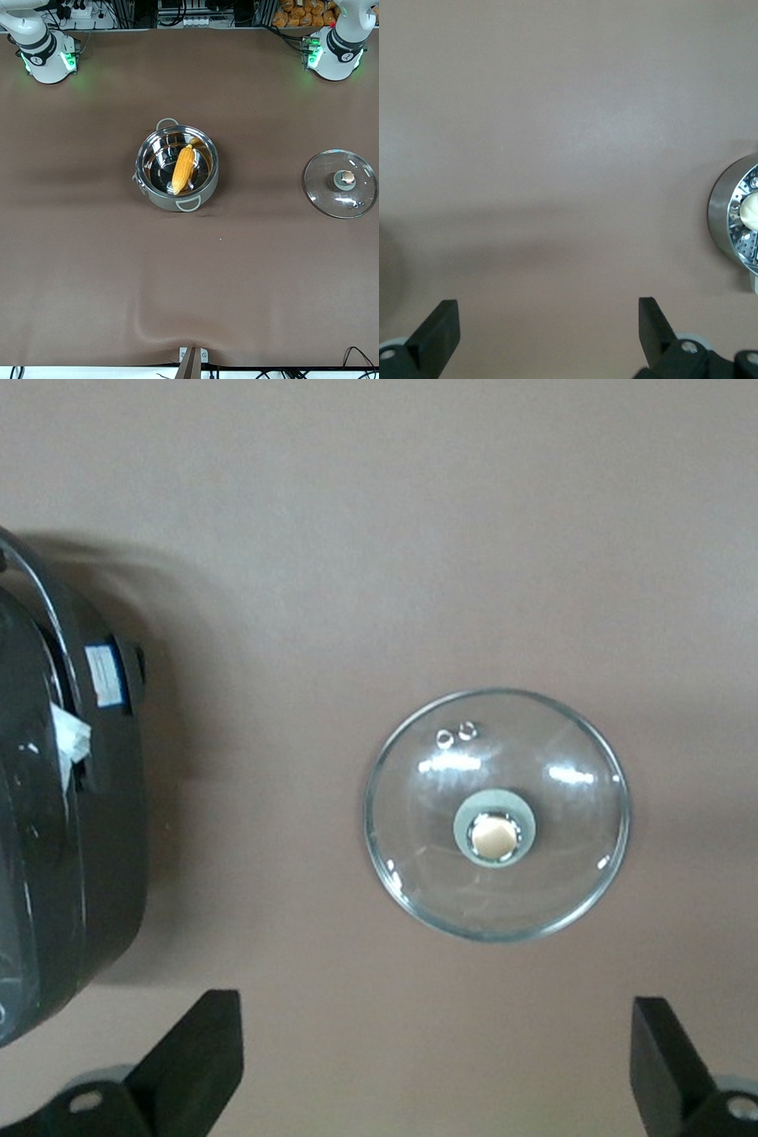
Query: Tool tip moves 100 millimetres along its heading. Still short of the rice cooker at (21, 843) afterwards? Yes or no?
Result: yes
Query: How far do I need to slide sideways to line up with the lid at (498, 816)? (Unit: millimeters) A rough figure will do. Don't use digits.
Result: right by twenty-six millimetres
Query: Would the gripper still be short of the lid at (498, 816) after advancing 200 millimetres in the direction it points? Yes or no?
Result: yes
